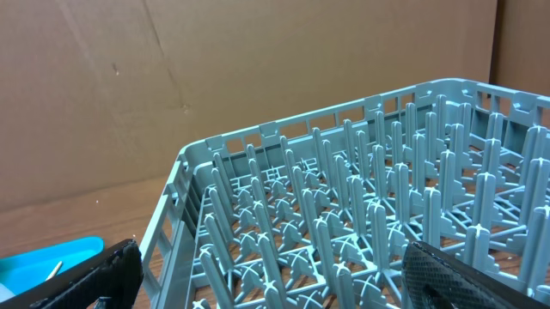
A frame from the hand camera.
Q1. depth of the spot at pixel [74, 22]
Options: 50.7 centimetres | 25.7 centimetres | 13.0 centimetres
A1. 50.7 centimetres

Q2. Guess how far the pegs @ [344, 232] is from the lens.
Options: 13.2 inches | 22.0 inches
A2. 13.2 inches

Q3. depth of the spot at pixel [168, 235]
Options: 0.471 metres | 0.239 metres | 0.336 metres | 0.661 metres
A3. 0.336 metres

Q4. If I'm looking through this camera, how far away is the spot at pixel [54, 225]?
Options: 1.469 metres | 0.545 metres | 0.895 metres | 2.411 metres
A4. 0.545 metres

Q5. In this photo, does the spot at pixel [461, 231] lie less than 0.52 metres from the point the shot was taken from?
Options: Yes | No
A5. Yes

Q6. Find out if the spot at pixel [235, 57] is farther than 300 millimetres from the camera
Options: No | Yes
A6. Yes

